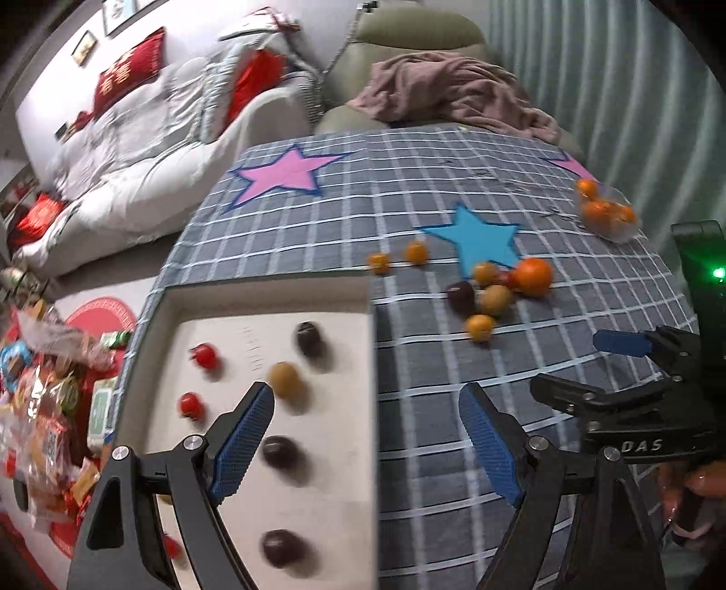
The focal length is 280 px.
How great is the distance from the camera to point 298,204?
13.73 inches

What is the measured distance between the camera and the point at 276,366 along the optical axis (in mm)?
184

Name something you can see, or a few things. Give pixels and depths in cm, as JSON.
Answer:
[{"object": "tray", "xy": [271, 302], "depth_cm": 24.0}, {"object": "brownish kiwi", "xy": [285, 381], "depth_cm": 17.9}]

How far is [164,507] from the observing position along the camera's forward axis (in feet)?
0.444

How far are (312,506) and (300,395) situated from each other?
8.2 centimetres

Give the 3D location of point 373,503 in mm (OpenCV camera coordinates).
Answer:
(4, 110, 132)

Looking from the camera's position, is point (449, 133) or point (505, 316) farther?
point (449, 133)

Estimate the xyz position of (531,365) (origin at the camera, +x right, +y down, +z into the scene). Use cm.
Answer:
(13.4, 4.5, 19.7)

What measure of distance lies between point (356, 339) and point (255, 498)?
0.474 ft

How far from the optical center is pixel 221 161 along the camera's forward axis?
31.08 inches

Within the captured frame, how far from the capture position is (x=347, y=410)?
187 millimetres

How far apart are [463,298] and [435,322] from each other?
3.1cm

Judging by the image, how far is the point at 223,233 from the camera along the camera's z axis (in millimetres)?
326

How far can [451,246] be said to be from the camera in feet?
0.918

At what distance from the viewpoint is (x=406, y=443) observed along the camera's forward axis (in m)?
0.172

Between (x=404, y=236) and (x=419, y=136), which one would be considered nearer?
(x=404, y=236)

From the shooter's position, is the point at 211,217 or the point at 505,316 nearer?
the point at 505,316

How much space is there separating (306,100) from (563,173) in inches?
34.86
